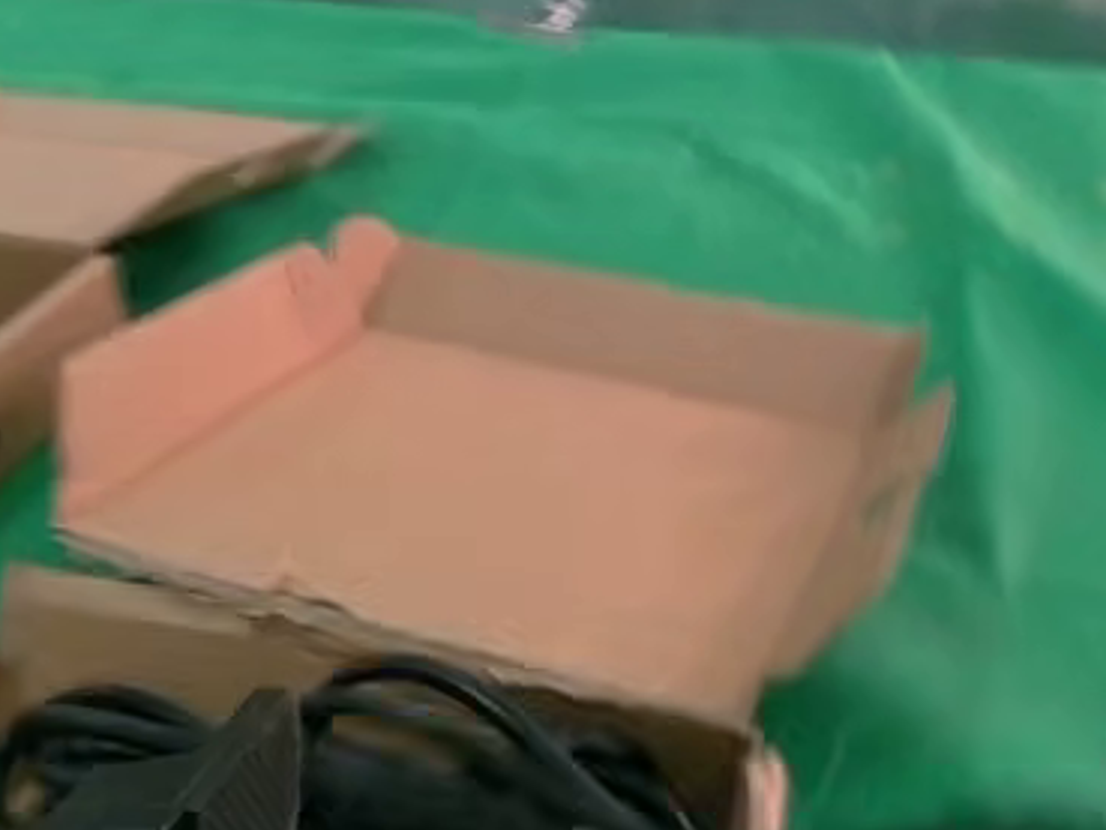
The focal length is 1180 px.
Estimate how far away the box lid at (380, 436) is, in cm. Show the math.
Actual size ≈ 27.1 cm
Edges: (64, 372), (904, 543)
Apparent size = sqrt((904 - 64)^2 + (543 - 372)^2) = 857 px
Depth = focal length * actual size / apparent size = 1180 * 27.1 / 857 = 37.3 cm
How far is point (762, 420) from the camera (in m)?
0.446
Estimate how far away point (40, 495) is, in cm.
42.6
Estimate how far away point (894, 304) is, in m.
0.518
